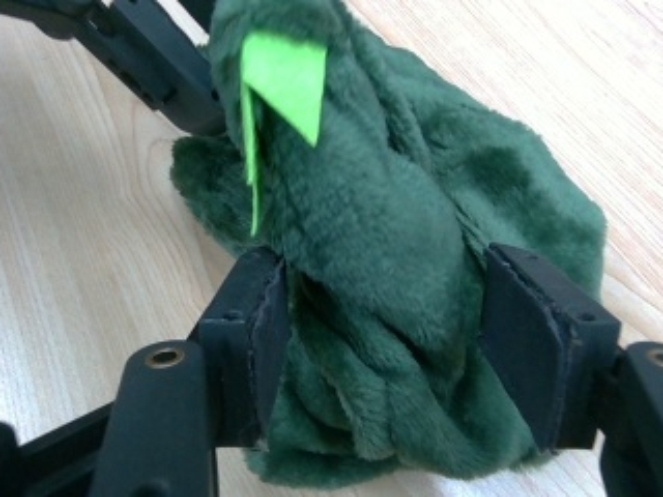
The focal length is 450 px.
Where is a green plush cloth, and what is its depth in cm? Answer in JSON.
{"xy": [376, 237], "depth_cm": 10.1}
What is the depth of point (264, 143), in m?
0.100
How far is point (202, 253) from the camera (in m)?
0.181
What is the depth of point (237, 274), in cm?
8.5
